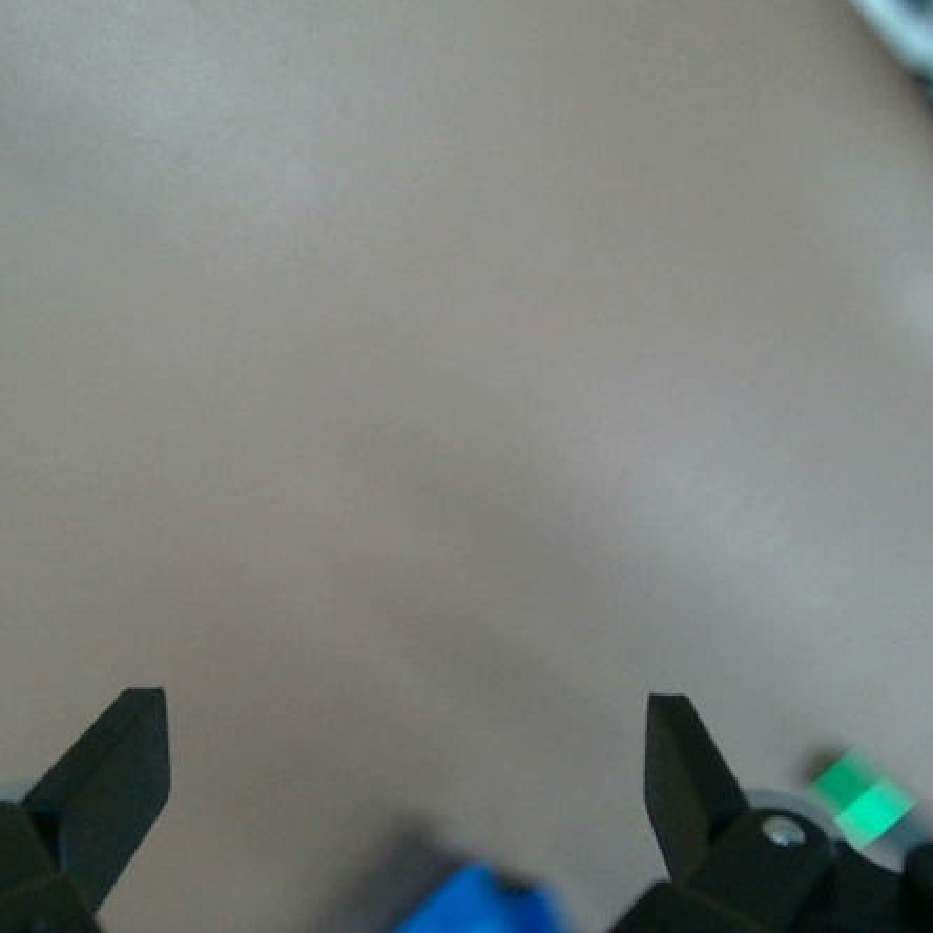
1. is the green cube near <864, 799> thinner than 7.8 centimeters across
Yes.
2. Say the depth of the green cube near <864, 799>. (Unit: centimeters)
55.4
